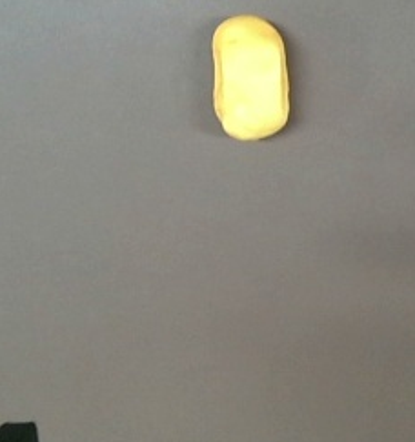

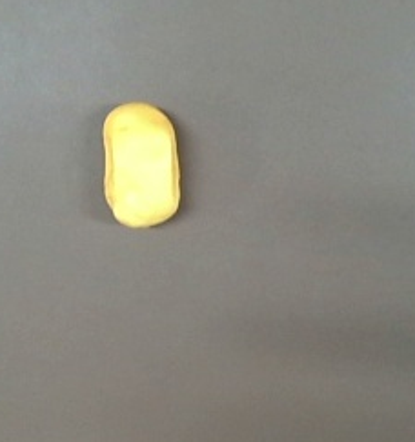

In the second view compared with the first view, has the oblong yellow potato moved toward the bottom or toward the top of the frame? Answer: toward the bottom
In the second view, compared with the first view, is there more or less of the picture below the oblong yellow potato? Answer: less
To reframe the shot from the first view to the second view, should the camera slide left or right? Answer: right
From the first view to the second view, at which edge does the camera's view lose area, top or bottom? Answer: bottom
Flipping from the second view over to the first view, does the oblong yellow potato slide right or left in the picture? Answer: right
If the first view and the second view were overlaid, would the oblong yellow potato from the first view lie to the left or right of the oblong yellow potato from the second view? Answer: right
